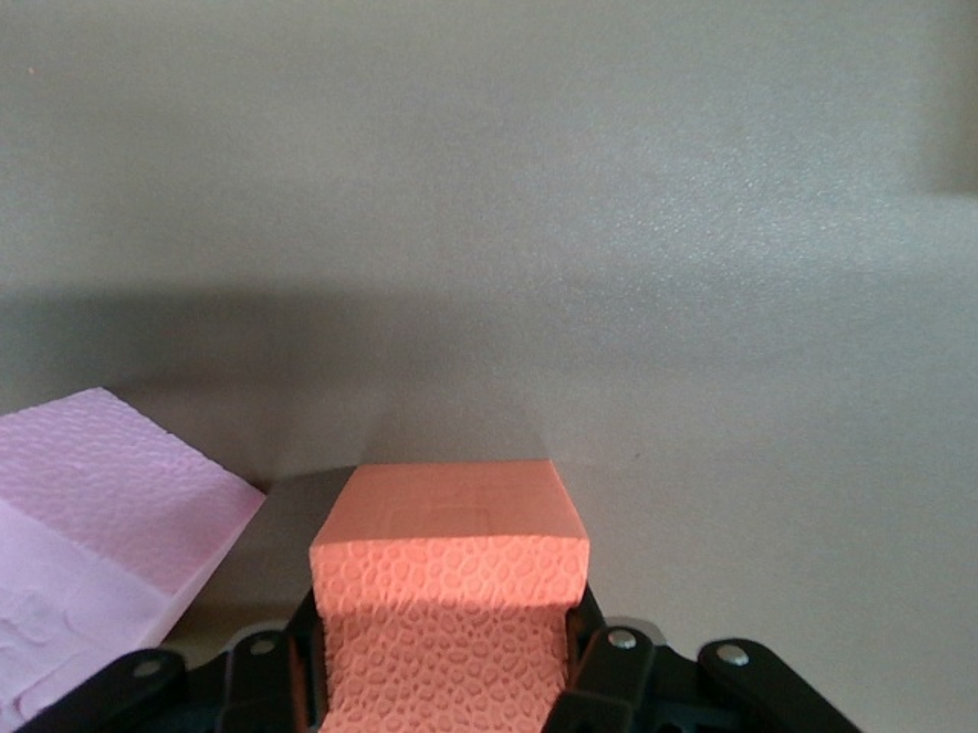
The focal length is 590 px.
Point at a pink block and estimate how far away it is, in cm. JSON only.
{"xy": [450, 565], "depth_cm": 12.5}
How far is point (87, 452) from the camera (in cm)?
14.8
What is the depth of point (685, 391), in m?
0.183
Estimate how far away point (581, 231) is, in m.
0.174
